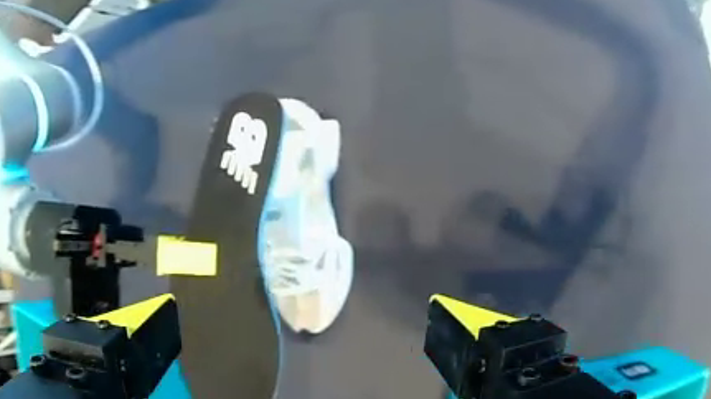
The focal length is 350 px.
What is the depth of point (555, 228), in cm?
36.6
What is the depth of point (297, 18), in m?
0.527
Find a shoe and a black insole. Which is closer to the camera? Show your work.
Shoe: at (309, 261), depth ≈ 36.3 cm
Black insole: at (231, 335), depth ≈ 22.4 cm
Depths: 22.4 < 36.3
Closer to the camera: black insole
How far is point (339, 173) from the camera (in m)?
0.468
